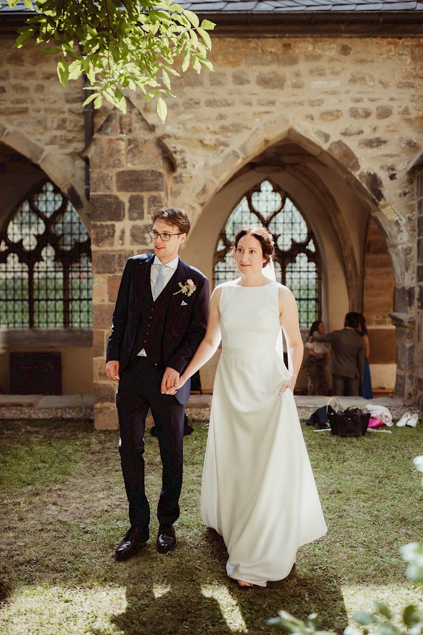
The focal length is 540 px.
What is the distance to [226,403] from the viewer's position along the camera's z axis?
278 centimetres

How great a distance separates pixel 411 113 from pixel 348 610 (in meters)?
5.33

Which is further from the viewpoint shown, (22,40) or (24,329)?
(24,329)

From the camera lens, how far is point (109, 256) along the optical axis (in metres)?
5.55

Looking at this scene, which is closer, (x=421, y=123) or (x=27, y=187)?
(x=421, y=123)

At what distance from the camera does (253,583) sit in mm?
2514

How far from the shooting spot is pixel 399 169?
606cm

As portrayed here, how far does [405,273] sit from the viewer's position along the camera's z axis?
621 centimetres

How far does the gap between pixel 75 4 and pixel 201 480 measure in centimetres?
311

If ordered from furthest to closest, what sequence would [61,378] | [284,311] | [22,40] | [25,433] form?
[61,378]
[25,433]
[284,311]
[22,40]

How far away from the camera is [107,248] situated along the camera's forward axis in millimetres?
5555

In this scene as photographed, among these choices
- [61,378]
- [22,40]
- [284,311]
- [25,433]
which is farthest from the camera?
[61,378]

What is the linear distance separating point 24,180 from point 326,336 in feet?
19.0

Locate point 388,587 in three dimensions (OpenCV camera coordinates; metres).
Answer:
(0.83, 1.26, 2.54)

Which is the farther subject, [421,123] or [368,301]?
[368,301]

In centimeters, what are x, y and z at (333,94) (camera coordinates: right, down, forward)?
(135, -245, 596)

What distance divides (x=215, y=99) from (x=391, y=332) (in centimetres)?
587

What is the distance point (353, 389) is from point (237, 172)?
4.43 meters

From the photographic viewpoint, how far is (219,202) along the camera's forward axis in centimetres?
999

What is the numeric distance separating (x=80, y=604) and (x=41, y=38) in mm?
2528

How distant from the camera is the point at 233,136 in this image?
19.6 feet

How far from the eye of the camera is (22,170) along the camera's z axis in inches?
369

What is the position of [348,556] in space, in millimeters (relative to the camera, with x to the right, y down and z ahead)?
(724, 1261, 2863)
